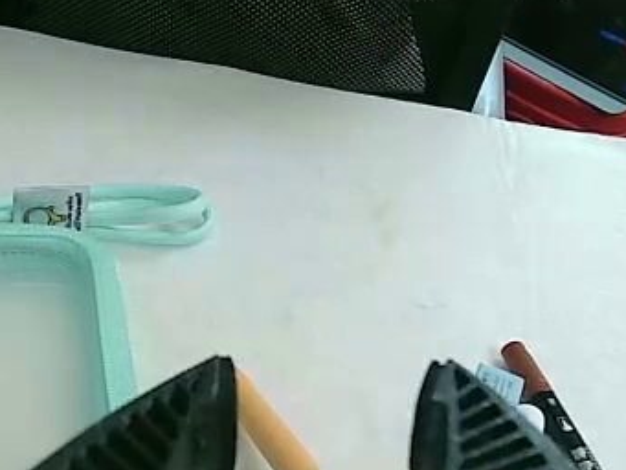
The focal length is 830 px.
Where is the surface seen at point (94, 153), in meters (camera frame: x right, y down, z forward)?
(-0.093, -0.035, 0.349)

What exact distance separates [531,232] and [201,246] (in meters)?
0.150

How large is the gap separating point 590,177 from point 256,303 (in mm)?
203

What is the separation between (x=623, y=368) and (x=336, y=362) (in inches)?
4.42

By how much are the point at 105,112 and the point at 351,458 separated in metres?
0.201

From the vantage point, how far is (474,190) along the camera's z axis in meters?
0.387

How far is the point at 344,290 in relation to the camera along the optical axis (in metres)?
0.316

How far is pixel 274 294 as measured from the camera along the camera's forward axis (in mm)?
306

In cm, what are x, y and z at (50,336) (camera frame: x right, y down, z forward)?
(-8.7, 3.4, 26.9)

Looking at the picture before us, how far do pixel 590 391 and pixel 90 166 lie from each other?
214mm

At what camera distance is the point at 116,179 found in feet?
1.113

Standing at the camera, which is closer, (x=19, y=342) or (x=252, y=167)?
(x=19, y=342)

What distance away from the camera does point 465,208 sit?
14.75 inches

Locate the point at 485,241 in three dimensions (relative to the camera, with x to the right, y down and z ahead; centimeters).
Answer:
(7.4, 0.3, 35.8)

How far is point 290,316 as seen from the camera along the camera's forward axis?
0.982ft

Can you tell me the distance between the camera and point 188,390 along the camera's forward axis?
0.124m

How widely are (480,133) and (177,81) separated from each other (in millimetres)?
156

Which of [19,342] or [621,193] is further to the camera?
[621,193]

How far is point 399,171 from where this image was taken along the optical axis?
1.268ft

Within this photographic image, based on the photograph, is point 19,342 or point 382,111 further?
point 382,111

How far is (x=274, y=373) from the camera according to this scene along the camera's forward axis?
277 mm
